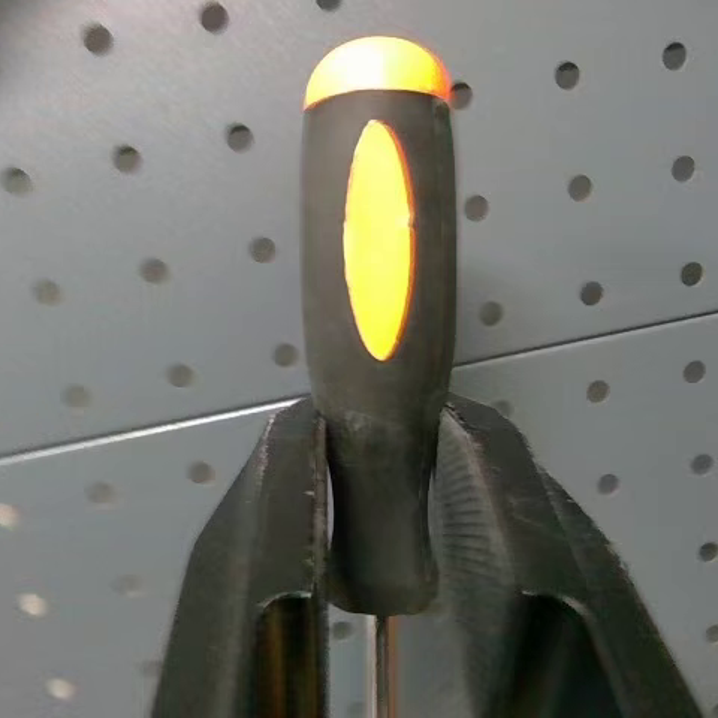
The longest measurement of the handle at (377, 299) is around 8.6 cm.
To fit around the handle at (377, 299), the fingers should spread 2.2 cm.
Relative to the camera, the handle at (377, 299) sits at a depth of 8.2 cm.
